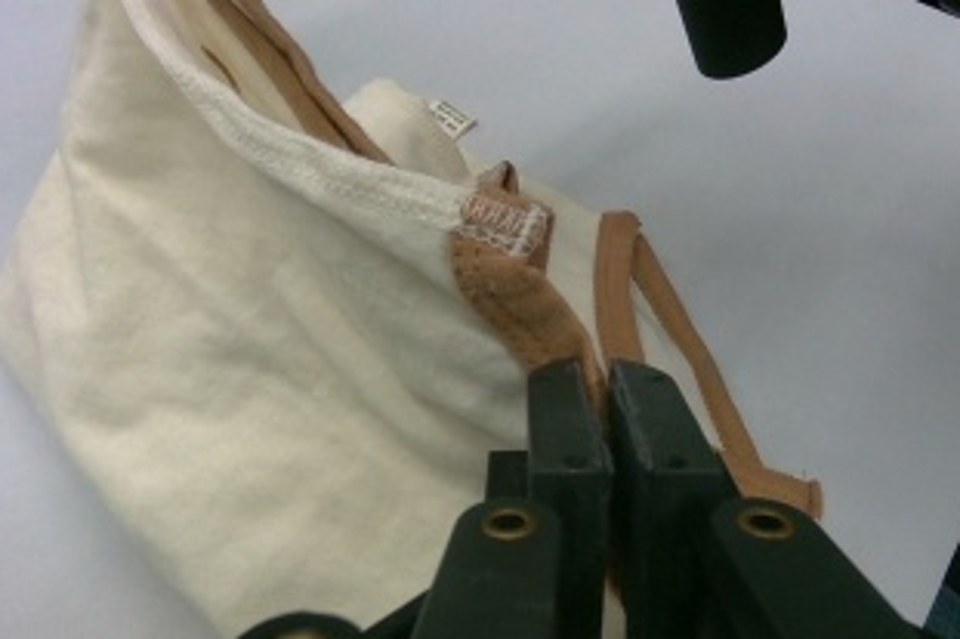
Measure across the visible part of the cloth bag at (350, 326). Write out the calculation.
Real size ≈ 16.2 cm
Opposite edges: (103, 496), (551, 189)
Size in pixels = √((551 − 103)² + (496 − 189)²) = 543 px
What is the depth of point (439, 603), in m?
0.06
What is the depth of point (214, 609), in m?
0.15
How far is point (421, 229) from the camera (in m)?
0.11
